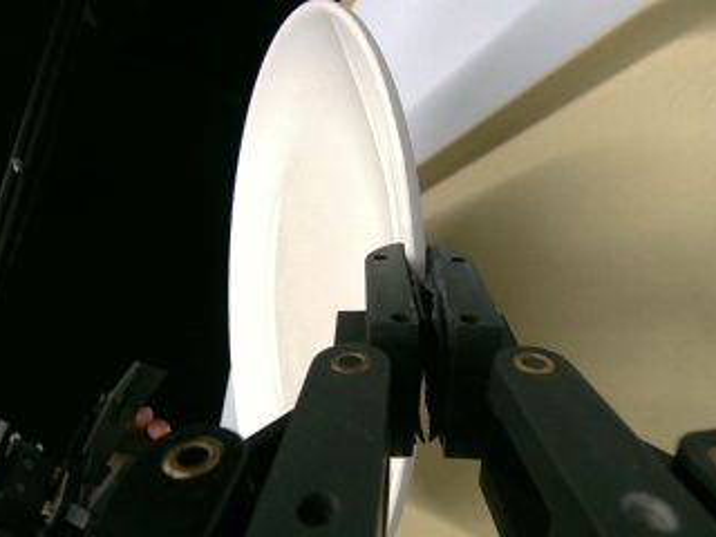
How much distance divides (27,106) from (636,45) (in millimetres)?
1238

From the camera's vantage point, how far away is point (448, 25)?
0.278 metres

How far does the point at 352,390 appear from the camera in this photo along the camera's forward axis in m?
0.065

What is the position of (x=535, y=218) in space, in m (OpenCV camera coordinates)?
(0.067, -0.019, 0.181)

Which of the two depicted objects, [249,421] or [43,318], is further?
[43,318]

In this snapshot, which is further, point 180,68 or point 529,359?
point 180,68

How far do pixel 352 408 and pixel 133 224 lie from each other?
1170 mm

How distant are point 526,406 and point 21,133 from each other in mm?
1258

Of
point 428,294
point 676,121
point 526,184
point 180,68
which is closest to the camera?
point 428,294

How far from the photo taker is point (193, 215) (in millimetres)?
1164

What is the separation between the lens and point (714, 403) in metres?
0.114

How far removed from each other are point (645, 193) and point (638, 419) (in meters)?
0.065

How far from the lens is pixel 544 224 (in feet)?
0.578

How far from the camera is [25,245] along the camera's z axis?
40.18 inches

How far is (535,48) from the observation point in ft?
0.670

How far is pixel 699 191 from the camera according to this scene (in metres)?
0.127

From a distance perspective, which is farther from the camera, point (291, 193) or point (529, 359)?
point (291, 193)

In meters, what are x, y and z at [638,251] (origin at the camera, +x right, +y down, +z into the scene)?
(0.083, -0.005, 0.140)

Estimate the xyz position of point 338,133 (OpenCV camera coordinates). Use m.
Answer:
(-0.007, -0.054, 0.195)

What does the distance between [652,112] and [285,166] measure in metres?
0.156

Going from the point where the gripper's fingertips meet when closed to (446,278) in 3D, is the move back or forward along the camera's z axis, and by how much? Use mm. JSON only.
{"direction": "back", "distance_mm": 22}

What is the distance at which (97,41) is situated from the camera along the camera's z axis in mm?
1139

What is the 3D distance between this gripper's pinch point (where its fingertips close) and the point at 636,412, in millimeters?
76

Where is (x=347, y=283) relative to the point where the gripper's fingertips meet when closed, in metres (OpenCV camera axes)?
(-0.016, -0.001, 0.076)

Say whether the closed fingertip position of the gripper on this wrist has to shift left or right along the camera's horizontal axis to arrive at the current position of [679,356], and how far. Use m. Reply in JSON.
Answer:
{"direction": "right", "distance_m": 0.072}

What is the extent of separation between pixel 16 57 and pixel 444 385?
134.3 cm

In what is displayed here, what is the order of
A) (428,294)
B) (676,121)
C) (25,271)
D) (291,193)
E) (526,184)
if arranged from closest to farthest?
(428,294) → (676,121) → (526,184) → (291,193) → (25,271)
